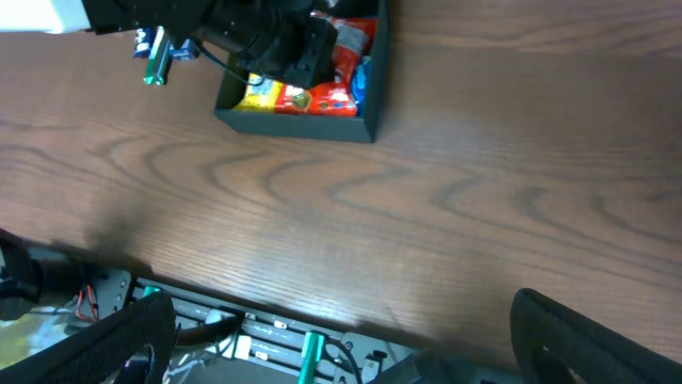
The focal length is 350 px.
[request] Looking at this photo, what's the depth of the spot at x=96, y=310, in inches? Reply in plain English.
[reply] In this image, the depth of the spot at x=96, y=310 is roughly 18 in.
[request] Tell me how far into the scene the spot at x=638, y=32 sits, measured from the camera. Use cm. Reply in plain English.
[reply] The spot at x=638, y=32 lies at roughly 42 cm from the camera.
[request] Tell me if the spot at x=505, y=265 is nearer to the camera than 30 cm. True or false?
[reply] False
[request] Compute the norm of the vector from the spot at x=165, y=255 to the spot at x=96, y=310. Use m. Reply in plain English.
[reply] The Euclidean distance from the spot at x=165, y=255 to the spot at x=96, y=310 measures 0.11 m.
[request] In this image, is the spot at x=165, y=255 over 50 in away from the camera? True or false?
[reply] False
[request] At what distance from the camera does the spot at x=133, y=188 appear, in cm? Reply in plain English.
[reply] From the lens, the spot at x=133, y=188 is about 53 cm away.
